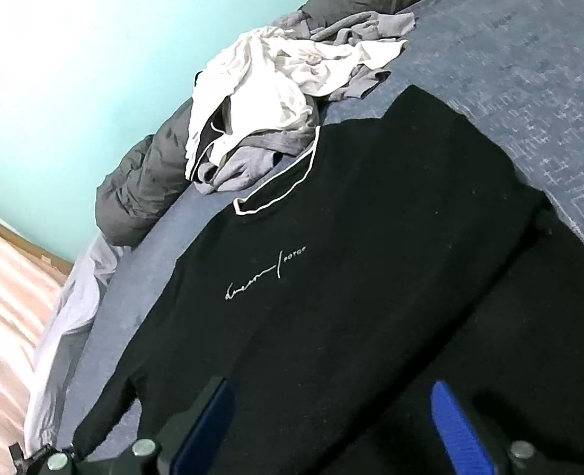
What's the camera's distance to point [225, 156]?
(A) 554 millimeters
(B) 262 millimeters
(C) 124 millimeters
A
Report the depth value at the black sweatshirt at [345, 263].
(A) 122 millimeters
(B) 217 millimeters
B
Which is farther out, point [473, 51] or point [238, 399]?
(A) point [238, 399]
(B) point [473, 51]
B
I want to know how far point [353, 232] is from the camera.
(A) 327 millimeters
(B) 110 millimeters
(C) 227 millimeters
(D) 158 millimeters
C
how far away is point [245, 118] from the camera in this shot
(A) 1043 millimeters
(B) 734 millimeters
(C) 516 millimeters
C
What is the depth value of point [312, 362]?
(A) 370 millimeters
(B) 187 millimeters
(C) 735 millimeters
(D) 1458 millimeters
B
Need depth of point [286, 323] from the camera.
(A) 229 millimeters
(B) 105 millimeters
A
